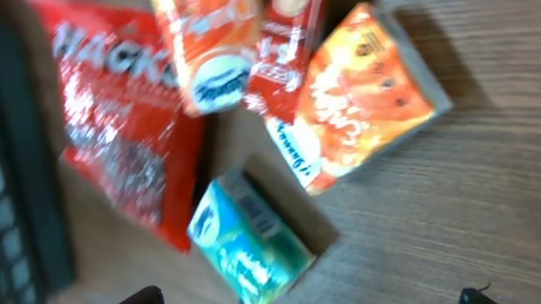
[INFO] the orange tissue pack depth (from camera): 15 centimetres
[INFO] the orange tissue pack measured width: 6 centimetres
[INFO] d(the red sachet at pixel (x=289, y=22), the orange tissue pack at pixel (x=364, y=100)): 5 centimetres
